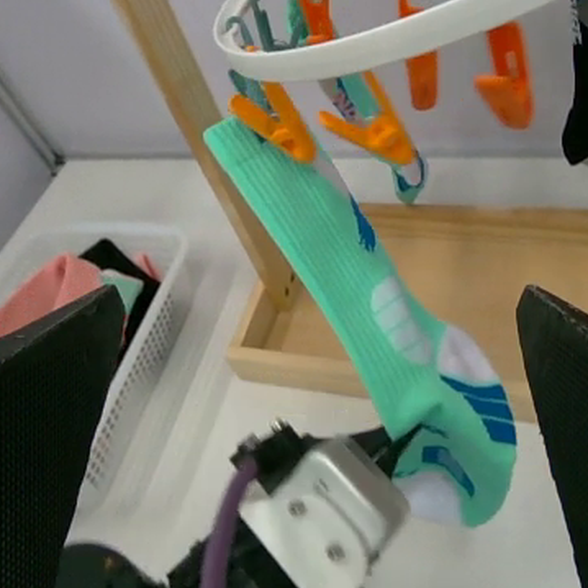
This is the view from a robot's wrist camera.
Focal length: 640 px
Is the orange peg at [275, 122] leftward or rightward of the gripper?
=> From what I can see, left.
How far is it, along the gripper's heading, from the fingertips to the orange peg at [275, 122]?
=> 0.18 m.
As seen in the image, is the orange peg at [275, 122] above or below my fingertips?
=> In the image, the orange peg at [275, 122] is above the fingertips.
